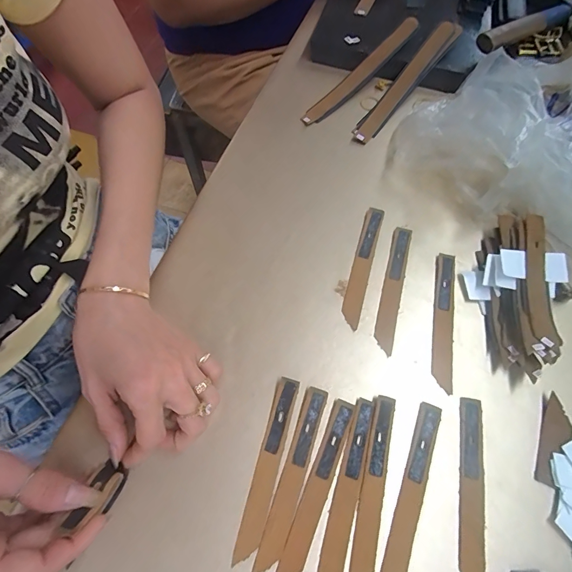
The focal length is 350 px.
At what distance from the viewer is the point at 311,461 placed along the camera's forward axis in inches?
10.39

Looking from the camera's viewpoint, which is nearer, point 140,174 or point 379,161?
point 140,174

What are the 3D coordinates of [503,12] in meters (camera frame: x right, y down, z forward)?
(0.256, -0.323, 0.416)

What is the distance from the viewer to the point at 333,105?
0.407m

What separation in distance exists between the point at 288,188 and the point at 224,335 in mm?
172

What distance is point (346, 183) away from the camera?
372mm

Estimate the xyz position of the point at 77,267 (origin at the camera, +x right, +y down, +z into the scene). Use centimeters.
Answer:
(-20.3, -1.8, 34.4)

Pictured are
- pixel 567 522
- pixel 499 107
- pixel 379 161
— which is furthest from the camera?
pixel 379 161

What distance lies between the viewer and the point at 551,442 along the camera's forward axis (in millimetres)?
269

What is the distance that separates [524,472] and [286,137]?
1.250ft

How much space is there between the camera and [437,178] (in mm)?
367

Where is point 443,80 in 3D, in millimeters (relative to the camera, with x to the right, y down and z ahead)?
(181, -237, 406)

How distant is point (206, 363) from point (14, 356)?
0.630 ft

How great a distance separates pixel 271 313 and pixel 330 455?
122 millimetres

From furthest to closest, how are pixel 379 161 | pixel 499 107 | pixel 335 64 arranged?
pixel 335 64 > pixel 379 161 > pixel 499 107

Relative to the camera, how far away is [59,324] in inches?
13.45

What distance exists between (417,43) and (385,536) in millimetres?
491

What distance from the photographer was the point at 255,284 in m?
0.325

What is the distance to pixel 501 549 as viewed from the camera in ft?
0.799

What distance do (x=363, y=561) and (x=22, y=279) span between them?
13.51 inches

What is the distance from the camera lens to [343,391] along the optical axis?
28.6 centimetres

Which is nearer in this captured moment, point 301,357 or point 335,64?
point 301,357

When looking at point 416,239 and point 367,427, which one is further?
point 416,239
